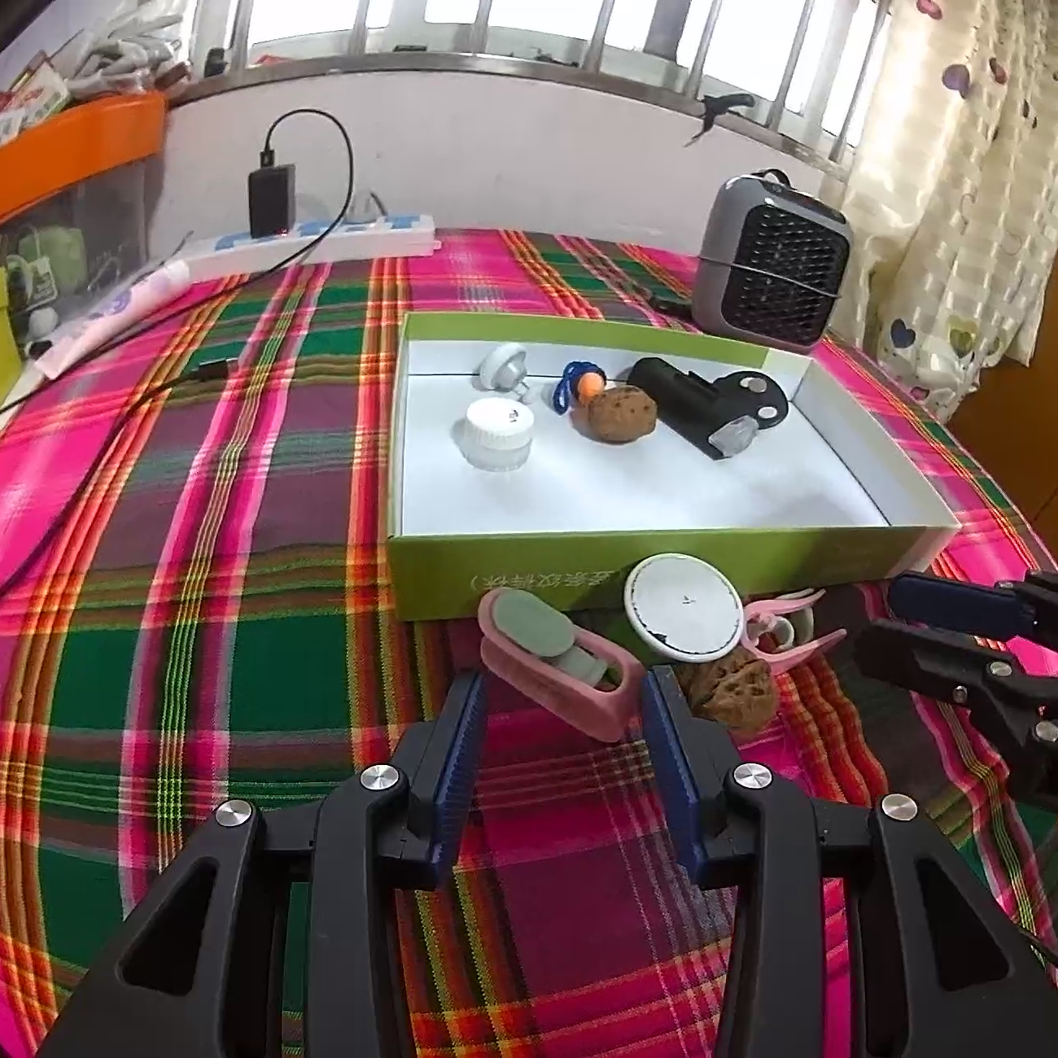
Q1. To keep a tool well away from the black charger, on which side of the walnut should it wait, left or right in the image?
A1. right

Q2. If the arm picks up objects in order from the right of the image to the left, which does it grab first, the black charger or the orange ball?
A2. the orange ball

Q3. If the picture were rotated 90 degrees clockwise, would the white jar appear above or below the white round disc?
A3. above

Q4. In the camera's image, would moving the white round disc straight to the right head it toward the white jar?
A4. no

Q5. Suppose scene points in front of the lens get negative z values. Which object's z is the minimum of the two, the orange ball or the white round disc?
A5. the orange ball

